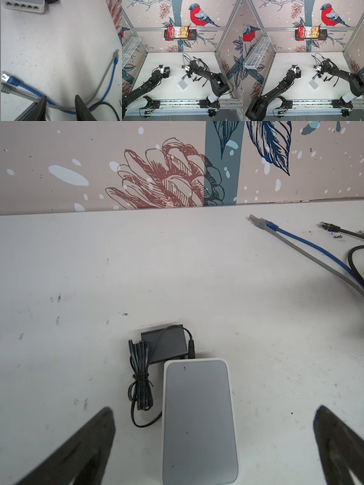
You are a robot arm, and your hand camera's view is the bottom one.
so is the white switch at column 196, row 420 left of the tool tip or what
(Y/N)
Y
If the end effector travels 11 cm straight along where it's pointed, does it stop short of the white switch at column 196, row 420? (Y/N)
N
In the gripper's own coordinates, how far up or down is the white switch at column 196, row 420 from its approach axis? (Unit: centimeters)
9.7 down
